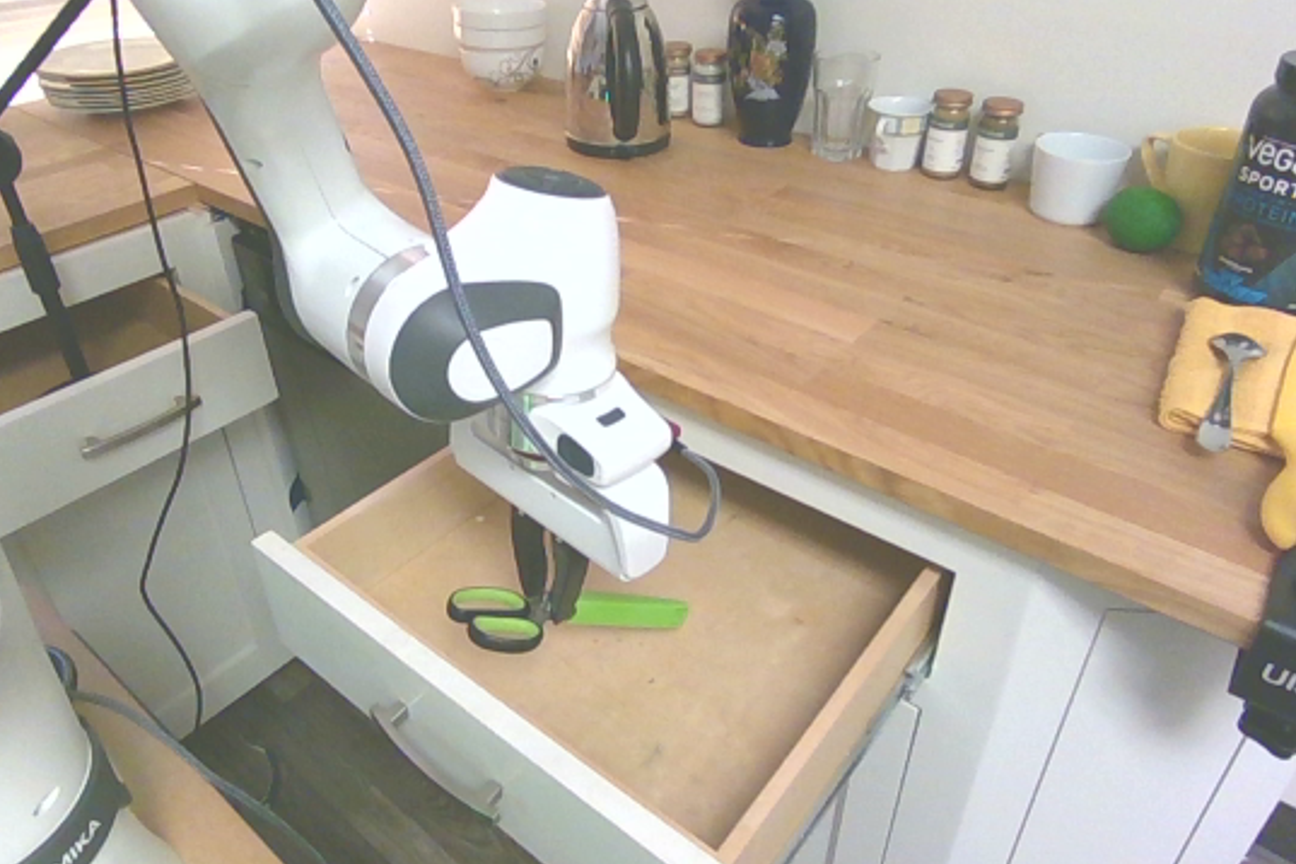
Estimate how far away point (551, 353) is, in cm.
53.8
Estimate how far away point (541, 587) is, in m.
0.720
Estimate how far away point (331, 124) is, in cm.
52.7
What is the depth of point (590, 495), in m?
0.615
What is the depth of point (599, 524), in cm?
61.4
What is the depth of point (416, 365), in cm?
49.2
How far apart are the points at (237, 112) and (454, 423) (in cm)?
29.7
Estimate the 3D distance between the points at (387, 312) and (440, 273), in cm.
3.5
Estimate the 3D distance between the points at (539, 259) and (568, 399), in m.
0.101
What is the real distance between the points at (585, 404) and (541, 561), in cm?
17.3
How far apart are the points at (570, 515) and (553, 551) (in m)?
0.056
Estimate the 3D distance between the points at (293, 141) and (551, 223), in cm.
14.9
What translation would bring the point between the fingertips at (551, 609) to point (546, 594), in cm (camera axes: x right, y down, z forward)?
-0.4, -1.1, 0.3
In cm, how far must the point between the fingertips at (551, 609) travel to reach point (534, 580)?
3.3
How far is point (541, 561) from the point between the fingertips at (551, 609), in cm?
4.6
